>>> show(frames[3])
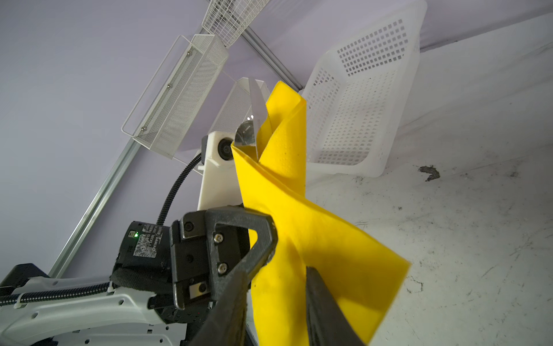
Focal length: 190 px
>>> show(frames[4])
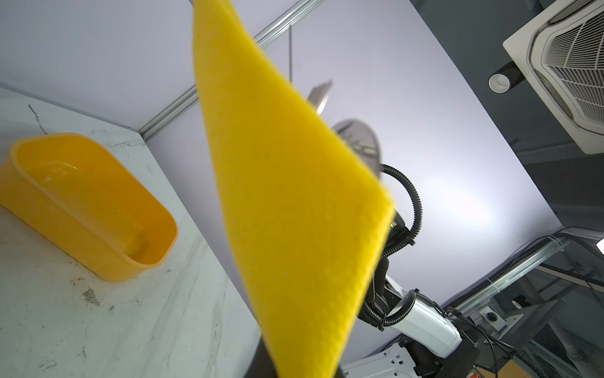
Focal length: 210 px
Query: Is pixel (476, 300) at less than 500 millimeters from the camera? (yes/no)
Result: no
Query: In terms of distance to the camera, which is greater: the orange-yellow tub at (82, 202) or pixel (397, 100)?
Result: pixel (397, 100)
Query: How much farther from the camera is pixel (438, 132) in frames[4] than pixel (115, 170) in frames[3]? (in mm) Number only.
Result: 139
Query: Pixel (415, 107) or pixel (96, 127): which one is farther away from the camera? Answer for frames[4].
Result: pixel (415, 107)
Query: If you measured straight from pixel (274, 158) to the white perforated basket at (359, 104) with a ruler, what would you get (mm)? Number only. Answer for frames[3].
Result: 482
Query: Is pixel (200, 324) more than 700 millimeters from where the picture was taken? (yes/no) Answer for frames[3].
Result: no
